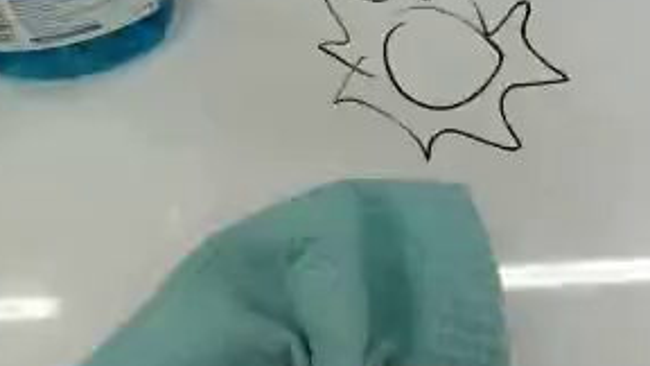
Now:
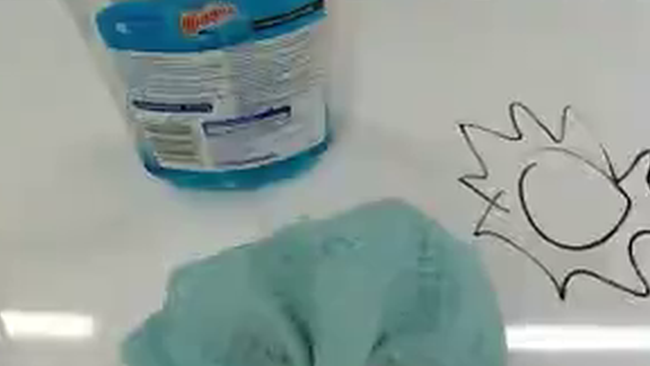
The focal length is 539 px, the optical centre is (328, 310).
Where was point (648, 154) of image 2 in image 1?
[523, 5]
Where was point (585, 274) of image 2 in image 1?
[452, 133]
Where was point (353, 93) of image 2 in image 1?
out of view
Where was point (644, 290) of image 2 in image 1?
[514, 144]
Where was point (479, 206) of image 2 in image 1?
[340, 73]
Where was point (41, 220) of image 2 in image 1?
out of view
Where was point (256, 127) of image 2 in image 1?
out of view
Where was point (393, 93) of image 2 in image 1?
out of view
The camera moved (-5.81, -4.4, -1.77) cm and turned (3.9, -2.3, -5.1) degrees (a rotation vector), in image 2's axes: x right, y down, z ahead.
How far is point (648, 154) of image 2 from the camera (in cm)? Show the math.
In image 1: (523, 5)
Lens distortion: small
With the camera's turn undone = (523, 5) rotated by (-3.9, 2.3, 5.1) degrees = (565, 66)
Disparity in y = 66 − 154 = -88 px
Pixels from centre = 66 − 310 = -244 px
Depth = (focal length × move down − pixels from centre × move ahead) ÷ disparity = (539 × (-4.4) − (-244) × (-1.77)) ÷ (-88) = (-2371.6 − 431.88) ÷ (-88) = -2803.48 ÷ (-88) = 31.9 cm
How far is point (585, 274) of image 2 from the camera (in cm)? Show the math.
In image 1: (452, 133)
Lens distortion: small
With the camera's turn undone = (452, 133) rotated by (-3.9, 2.3, 5.1) degrees = (486, 184)
Disparity in x = 486 − 585 = -99 px
Pixels from centre = 486 − 328 = 158 px
Depth = (focal length × move right − pixels from centre × move ahead) ÷ disparity = (539 × (-5.81) − 158 × (-1.77)) ÷ (-99) = (-3131.59 − (-279.66)) ÷ (-99) = -2851.93 ÷ (-99) = 28.8 cm
